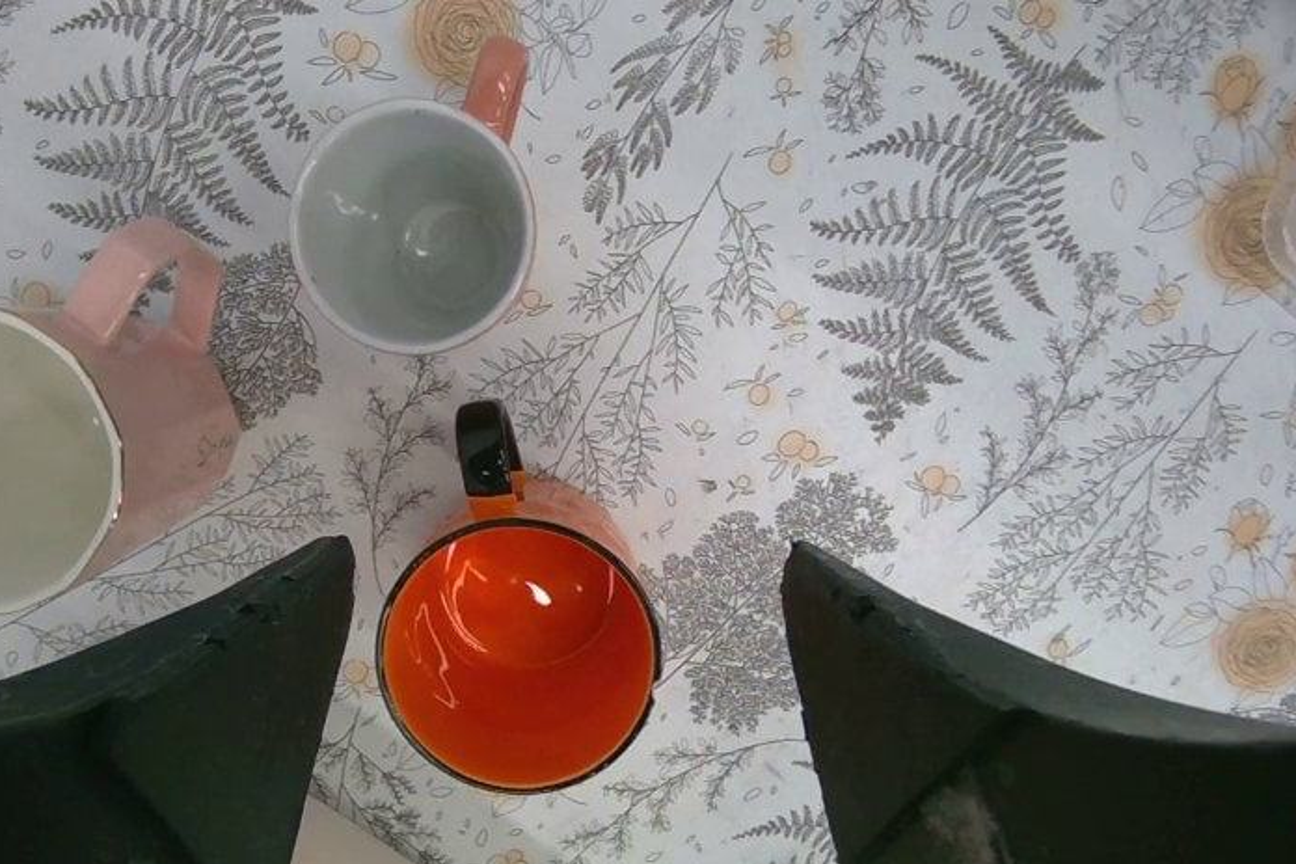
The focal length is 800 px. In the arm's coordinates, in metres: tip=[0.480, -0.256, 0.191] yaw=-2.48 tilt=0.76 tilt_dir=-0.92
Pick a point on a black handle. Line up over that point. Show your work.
Black handle: pixel (485, 432)
Spot straight below the gripper: (562, 453)
Gap right in the image ≈ -0.023 m
Gap up in the image ≈ 0.014 m
Image right, in the arm's axes = (cos(yaw), sin(yaw)) = (cos(-2.48), sin(-2.48)) = (-0.789, -0.614)
Image up, in the arm's axes = (-sin(yaw), cos(yaw)) = (0.614, -0.789)
Move = gap right * image right + gap up * image up = -0.023 * (-0.789, -0.614) + 0.014 * (0.614, -0.789) = (0.027, 0.003) m
Goal = tip + move = (0.480, -0.256) + (0.027, 0.003) = (0.507, -0.253) m
Length of the move = sqrt(0.027^2 + 0.003^2) = 0.027 m
Lined up already (within 0.02 m)? 0.027 >= 0.02, so no
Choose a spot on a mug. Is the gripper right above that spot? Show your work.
Mug: pixel (19, 438)
Spot straight below the gripper: (562, 453)
Gap right in the image ≈ -0.160 m
Gap up in the image ≈ 0.013 m
Image right, in the arm's axes = (cos(yaw), sin(yaw)) = (cos(-2.48), sin(-2.48)) = (-0.789, -0.614)
Image up, in the arm's axes = (-sin(yaw), cos(yaw)) = (0.614, -0.789)
Move = gap right * image right + gap up * image up = -0.160 * (-0.789, -0.614) + 0.013 * (0.614, -0.789) = (0.134, 0.088) m
Goal = tip + move = (0.480, -0.256) + (0.134, 0.088) = (0.614, -0.168) m
Length of the move = sqrt(0.134^2 + 0.088^2) = 0.160 m
Lined up (within 0.02 m)? 0.160 >= 0.02, so no
